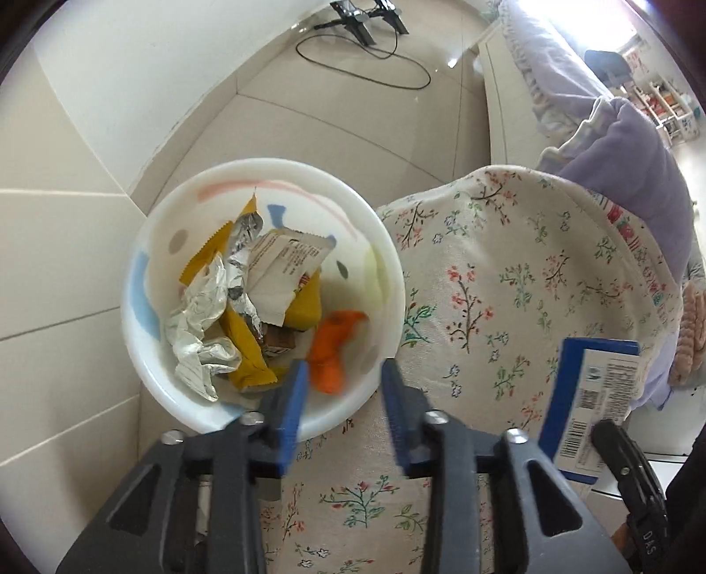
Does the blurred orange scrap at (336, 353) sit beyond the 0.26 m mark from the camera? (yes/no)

No.

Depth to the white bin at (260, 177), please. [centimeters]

~18 cm.

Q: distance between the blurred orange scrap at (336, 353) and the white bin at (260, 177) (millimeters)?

~141 mm.

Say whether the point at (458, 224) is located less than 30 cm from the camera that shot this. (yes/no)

Yes.

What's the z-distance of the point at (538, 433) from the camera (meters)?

~0.21 m.

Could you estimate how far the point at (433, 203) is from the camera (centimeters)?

~22 cm.

